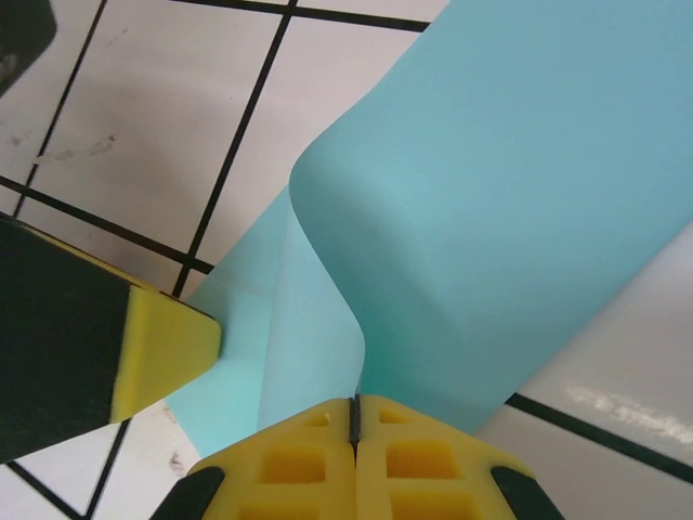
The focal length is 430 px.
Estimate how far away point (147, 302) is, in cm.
11.0
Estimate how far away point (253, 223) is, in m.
0.148
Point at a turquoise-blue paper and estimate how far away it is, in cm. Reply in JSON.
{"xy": [460, 222], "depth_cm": 12.5}
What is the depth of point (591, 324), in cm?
11.0
